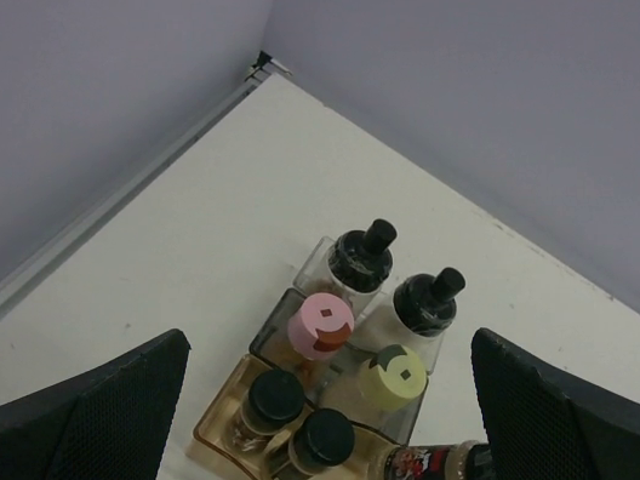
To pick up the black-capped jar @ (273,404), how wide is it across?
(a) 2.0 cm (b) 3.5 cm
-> b
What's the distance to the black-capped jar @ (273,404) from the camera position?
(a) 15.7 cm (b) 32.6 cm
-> b
